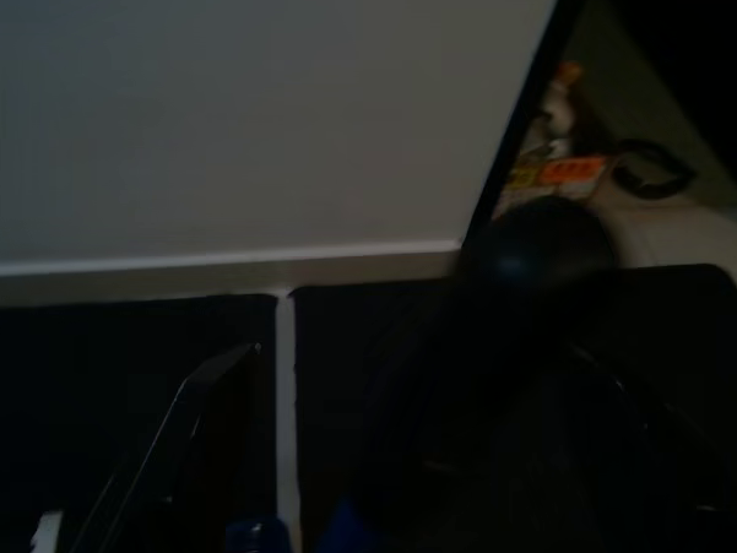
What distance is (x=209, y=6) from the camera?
493mm

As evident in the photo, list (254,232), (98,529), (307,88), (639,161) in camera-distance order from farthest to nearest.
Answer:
1. (639,161)
2. (254,232)
3. (307,88)
4. (98,529)

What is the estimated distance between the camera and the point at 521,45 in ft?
1.861

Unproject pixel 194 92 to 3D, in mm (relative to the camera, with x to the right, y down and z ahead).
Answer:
(-203, -214, 572)

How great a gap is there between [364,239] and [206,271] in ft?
0.895

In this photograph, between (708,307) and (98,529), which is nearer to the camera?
(98,529)

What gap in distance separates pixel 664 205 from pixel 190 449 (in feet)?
3.746

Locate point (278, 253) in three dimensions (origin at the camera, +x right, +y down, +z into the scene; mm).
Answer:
(-150, -40, 835)

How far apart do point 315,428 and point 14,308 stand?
0.568m

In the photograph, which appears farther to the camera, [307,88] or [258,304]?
[258,304]

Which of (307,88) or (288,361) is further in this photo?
(288,361)

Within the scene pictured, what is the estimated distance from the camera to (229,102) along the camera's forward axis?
0.587 meters

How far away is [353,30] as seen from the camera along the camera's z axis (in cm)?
52.9

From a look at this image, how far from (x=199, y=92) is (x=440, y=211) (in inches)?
15.53

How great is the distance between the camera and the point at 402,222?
0.802m

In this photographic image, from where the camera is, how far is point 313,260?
84.4 centimetres

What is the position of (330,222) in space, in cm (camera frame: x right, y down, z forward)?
(-6.0, -8.6, 78.8)

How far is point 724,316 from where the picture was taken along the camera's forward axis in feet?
2.861

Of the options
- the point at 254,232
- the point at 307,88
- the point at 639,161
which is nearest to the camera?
the point at 307,88

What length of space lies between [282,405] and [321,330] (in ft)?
0.478

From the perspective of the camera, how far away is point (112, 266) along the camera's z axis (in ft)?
2.676

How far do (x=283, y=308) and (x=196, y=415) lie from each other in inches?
31.86

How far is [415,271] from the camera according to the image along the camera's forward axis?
2.895 feet
